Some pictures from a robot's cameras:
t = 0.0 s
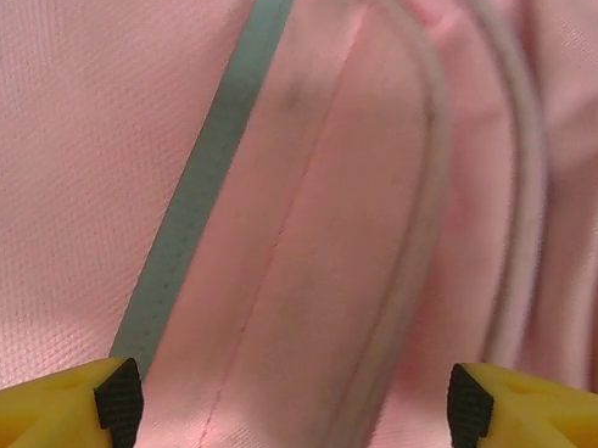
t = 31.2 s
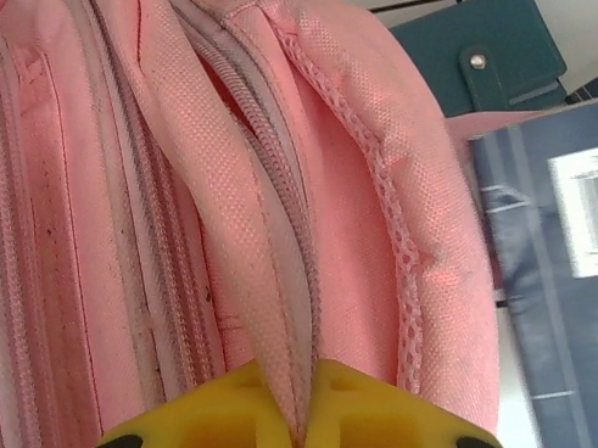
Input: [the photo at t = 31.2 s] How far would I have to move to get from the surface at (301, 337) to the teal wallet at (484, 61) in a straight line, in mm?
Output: Between the surface at (301, 337) and the teal wallet at (484, 61), the distance is 268 millimeters.
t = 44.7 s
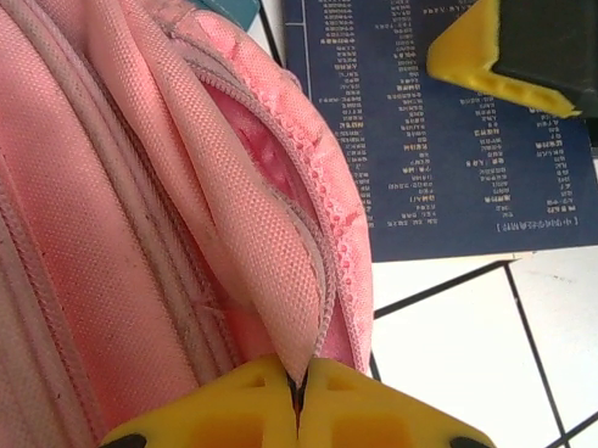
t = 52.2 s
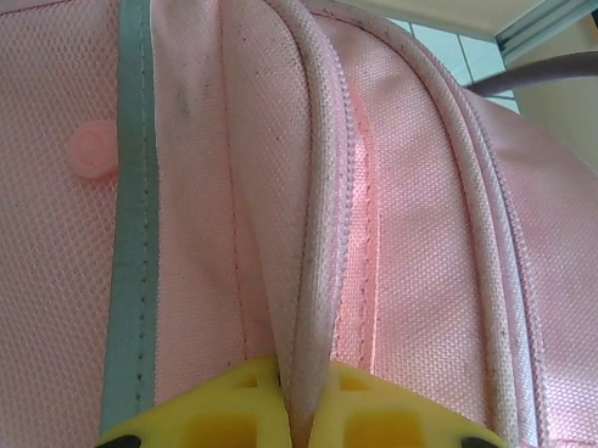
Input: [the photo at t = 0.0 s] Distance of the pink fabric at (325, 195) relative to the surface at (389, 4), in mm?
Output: The distance of the surface at (389, 4) from the pink fabric at (325, 195) is about 52 millimeters.
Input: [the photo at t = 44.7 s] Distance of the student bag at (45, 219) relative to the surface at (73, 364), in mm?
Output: The 3D distance between the surface at (73, 364) and the student bag at (45, 219) comes to 33 millimeters.
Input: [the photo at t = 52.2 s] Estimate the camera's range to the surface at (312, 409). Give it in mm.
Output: The depth of the surface at (312, 409) is 73 millimeters.
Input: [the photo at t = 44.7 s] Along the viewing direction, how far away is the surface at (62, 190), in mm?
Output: Relative to the camera, the surface at (62, 190) sits at a depth of 104 millimeters.
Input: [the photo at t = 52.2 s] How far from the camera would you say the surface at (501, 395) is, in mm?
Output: The camera's distance to the surface at (501, 395) comes out to 100 millimeters.
